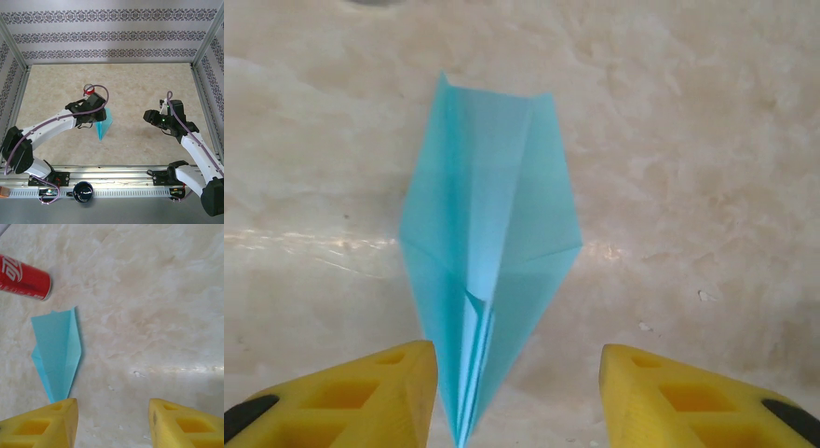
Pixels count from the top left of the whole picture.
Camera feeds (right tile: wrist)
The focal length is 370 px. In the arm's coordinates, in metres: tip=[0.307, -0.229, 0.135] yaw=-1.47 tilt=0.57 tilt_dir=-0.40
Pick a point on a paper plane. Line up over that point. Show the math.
Paper plane: pixel (489, 234)
Spot straight below the gripper: (457, 297)
Error right in the picture ~ 0.019 m
Error up in the picture ~ 0.034 m
Picture right, in the arm's axes = (cos(yaw), sin(yaw)) = (cos(-1.47), sin(-1.47)) = (0.101, -0.995)
Picture up, in the arm's axes = (-sin(yaw), cos(yaw)) = (0.995, 0.101)
Move = error right * picture right + error up * picture up = 0.019 * (0.101, -0.995) + 0.034 * (0.995, 0.101) = (0.036, -0.015) m
Target = tip + move = (0.307, -0.229) + (0.036, -0.015) = (0.343, -0.244) m
Distance to move = sqrt(0.036**2 + (-0.015)**2) = 0.039 m
Lined up already (within 0.02 m)? 0.039 >= 0.02, so no
